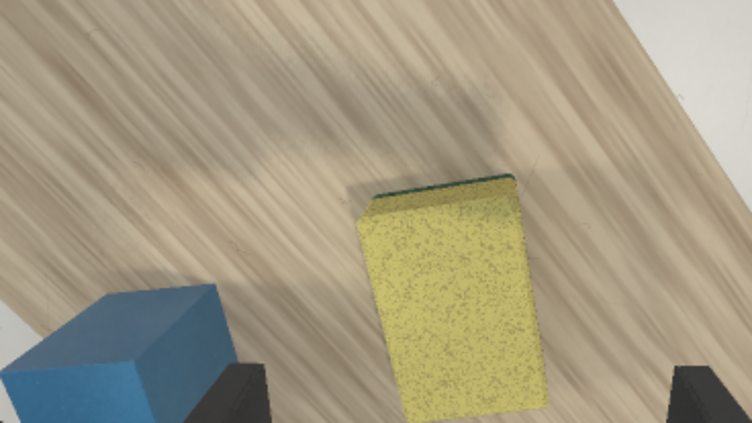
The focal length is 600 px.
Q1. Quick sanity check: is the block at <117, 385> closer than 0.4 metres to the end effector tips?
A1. yes

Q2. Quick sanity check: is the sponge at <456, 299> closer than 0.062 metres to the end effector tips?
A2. no

